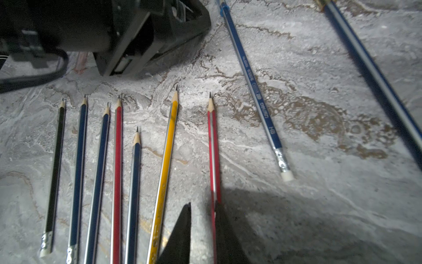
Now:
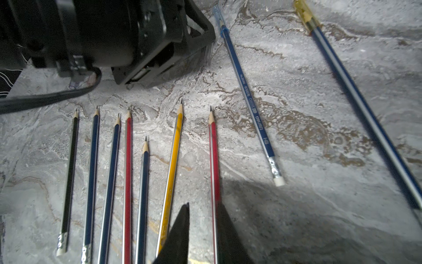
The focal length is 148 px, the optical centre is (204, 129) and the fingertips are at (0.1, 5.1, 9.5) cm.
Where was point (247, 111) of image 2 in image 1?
[251, 97]
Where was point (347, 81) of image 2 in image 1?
[367, 62]
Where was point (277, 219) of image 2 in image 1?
[284, 218]
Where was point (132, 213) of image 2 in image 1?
[122, 211]
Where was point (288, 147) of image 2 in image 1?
[296, 137]
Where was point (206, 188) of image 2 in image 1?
[204, 183]
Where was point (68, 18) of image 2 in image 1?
out of view
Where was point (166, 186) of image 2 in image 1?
[159, 181]
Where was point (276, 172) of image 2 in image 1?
[284, 166]
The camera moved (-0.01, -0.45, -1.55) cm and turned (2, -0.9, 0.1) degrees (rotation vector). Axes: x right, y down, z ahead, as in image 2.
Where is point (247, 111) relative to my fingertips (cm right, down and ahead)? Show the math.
Same point in image 1: (251, 97)
Lens distortion: small
With the camera's turn undone = (251, 97) rotated by (-2, 0.9, -0.1) degrees = (253, 102)
Parallax in y = 102 - 111 = -9 px, too small to triangulate
Estimated depth ≈ 14.2 cm
Right of the camera = (x - centre x) · depth / focal length = (247 - 204) · 14.2 / 148 = 4.1 cm
Down from the camera = (y - centre y) · depth / focal length = (111 - 129) · 14.2 / 148 = -1.7 cm
Offset = (right, down, depth) - fingertips = (4.1, -1.7, 14.2) - (0.1, 5.1, 9.5) = (4.0, -6.8, 4.7) cm
Would the fingertips close on that exact spot? no
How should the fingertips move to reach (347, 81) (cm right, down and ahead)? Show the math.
Same point in image 1: (367, 62)
Lens distortion: small
With the camera's turn undone = (367, 62) rotated by (-2, 0.9, -0.1) degrees = (370, 67)
Parallax in x = 370 - 347 = 23 px
Pixels from centre = 370 - 204 = 166 px
Depth = (focal length · move right - pixels from centre · move ahead) / parallax = (148 · (-0.01) - 166 · (-1.55)) / 23 = (-1.48 - (-257.3)) / 23 = 255.82 / 23 = 11.1 cm
Right of the camera ≈ 10.8 cm
Down from the camera ≈ -3.3 cm
Offset = (right, down, depth) - fingertips = (10.8, -3.3, 11.1) - (0.1, 5.1, 9.5) = (10.7, -8.4, 1.6) cm
Would the fingertips close on that exact spot? no
